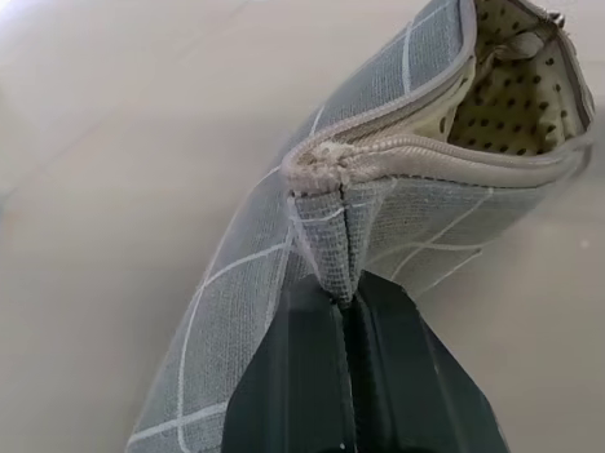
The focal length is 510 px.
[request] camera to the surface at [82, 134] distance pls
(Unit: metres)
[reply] 0.263 m.
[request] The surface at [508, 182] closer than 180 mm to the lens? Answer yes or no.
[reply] Yes.
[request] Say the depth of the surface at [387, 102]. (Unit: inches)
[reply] 4.1 in.
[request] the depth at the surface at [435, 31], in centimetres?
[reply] 13.3 cm.
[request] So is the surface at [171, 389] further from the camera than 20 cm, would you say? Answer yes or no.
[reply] No.
